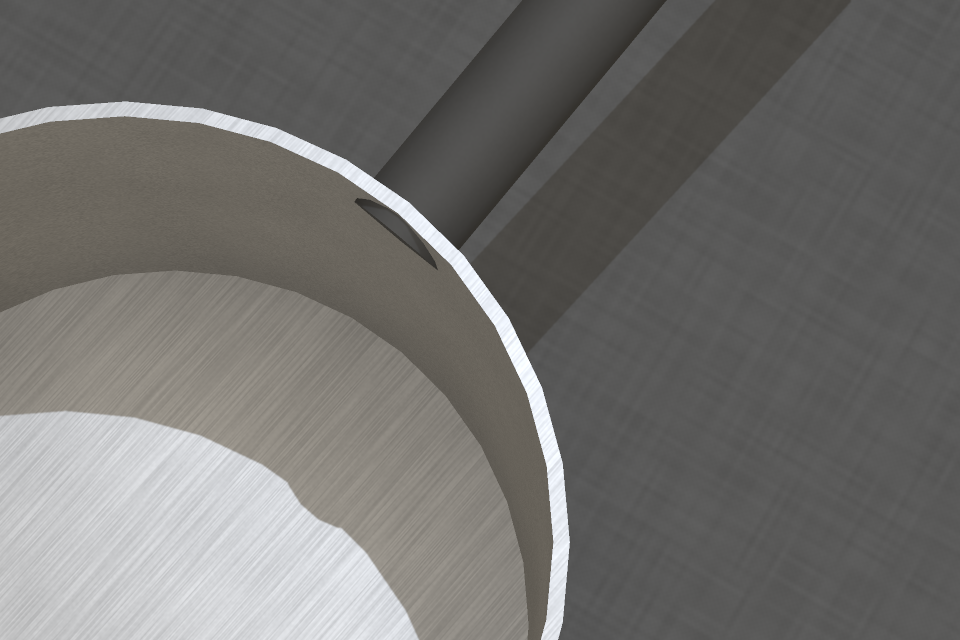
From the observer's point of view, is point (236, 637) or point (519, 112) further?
point (236, 637)

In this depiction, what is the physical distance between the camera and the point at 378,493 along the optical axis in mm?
575

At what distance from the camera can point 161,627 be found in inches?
22.29

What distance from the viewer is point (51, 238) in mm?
558

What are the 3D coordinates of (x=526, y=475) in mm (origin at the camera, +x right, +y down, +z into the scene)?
(9, 31, 522)

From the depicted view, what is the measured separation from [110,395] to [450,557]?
3.29 inches

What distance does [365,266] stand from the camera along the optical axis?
543 millimetres

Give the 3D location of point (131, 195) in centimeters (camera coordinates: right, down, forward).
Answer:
(-7.2, -2.6, 54.2)

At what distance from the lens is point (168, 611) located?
56.7 cm

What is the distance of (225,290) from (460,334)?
0.270ft

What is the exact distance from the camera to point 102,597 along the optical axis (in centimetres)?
56.8

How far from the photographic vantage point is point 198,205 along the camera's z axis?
0.546 meters

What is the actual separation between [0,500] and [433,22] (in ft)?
0.486

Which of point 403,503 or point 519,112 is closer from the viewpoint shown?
point 519,112

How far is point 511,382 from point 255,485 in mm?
97

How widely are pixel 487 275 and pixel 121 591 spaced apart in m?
0.108

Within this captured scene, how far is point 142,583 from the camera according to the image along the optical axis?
1.867 ft

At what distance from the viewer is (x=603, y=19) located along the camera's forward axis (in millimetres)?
500

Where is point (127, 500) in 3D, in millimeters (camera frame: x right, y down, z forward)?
(-77, 39, 574)
